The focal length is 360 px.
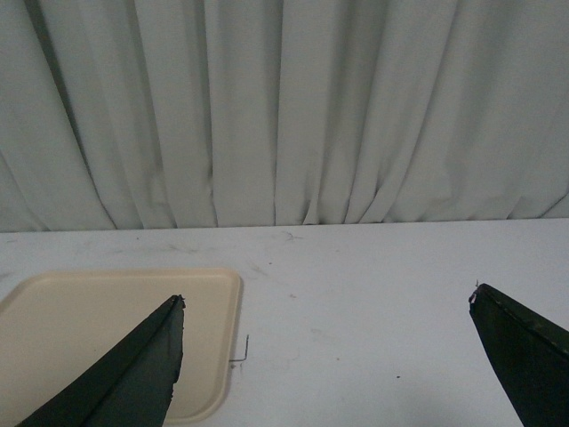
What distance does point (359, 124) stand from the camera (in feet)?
1.672

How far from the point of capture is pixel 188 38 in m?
0.425

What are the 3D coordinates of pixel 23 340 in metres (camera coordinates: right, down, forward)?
(-0.310, 0.145, 0.416)

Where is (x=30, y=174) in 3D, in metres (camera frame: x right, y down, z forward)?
(-0.385, -0.065, 0.531)

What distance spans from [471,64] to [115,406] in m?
0.545

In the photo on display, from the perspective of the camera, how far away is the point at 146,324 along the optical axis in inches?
3.29

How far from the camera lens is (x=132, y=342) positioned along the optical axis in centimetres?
7.8

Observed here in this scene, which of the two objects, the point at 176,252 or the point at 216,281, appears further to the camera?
the point at 176,252

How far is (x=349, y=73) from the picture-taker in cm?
47.4

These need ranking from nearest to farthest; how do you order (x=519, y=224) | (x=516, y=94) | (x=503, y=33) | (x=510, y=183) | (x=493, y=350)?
(x=493, y=350) → (x=503, y=33) → (x=516, y=94) → (x=510, y=183) → (x=519, y=224)

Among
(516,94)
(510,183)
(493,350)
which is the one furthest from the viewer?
(510,183)

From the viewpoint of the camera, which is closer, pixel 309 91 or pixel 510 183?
pixel 309 91

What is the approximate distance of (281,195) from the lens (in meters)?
0.572

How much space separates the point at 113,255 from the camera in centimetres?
55.7

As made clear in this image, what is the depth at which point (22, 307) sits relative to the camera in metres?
0.462

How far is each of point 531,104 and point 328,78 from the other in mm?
293

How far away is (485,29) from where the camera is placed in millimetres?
443

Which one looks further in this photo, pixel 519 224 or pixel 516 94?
pixel 519 224

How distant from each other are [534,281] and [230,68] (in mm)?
514

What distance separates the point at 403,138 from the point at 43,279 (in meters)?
0.558

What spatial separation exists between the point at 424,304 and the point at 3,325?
53.6 cm

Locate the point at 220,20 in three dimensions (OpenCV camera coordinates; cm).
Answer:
(-7.4, -23.0, 40.9)

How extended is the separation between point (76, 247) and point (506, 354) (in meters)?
0.630
